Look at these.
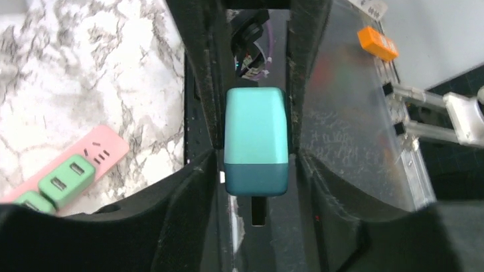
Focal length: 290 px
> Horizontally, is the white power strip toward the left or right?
Left.
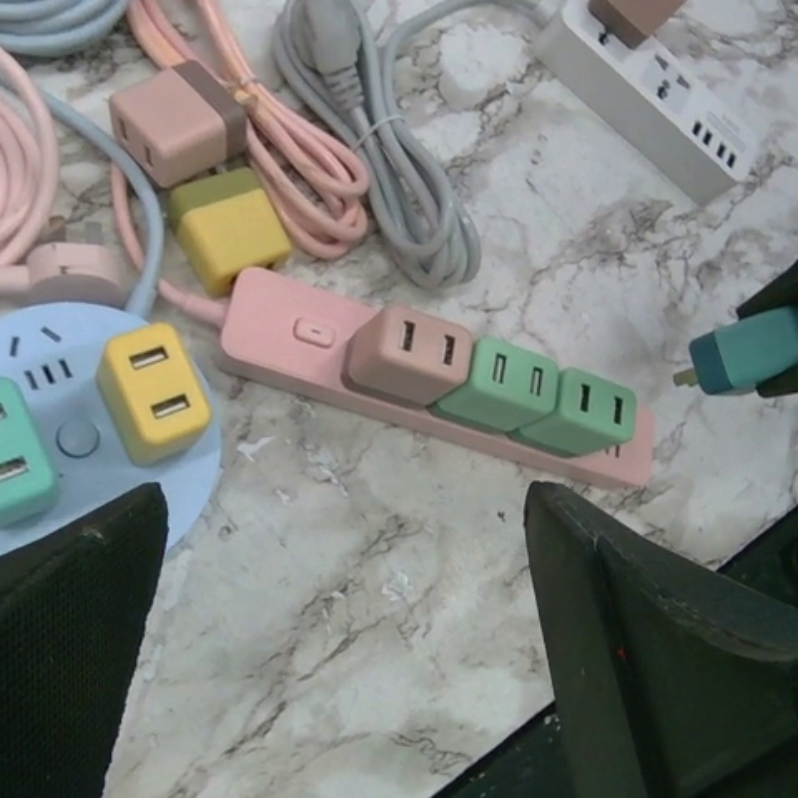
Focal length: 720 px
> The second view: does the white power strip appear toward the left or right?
Right.
